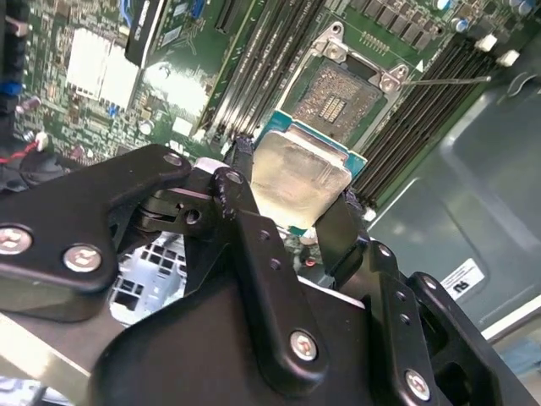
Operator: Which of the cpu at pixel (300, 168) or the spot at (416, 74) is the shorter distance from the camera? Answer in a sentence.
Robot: Of the two, the cpu at pixel (300, 168) and the spot at (416, 74), the one nearest the camera is the cpu at pixel (300, 168).
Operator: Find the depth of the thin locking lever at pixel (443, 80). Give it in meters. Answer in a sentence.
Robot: The depth of the thin locking lever at pixel (443, 80) is 0.236 meters.
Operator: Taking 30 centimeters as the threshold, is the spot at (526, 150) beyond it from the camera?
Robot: No.
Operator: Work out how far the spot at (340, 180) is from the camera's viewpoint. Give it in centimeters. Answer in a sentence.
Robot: The spot at (340, 180) is at a depth of 14.2 centimeters.
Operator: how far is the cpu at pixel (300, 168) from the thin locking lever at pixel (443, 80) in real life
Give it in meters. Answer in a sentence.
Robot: The thin locking lever at pixel (443, 80) and the cpu at pixel (300, 168) are 0.164 meters apart.
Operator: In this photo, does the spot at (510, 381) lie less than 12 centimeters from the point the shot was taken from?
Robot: Yes.
